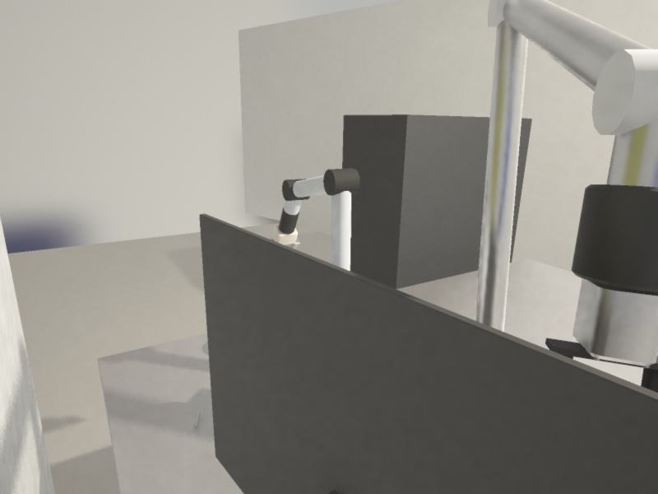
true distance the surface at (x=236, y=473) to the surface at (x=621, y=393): 20.8 in.
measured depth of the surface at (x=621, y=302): 12.7 in.
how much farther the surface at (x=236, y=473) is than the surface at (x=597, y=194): 10.3 in.
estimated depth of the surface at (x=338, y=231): 36.1 in.
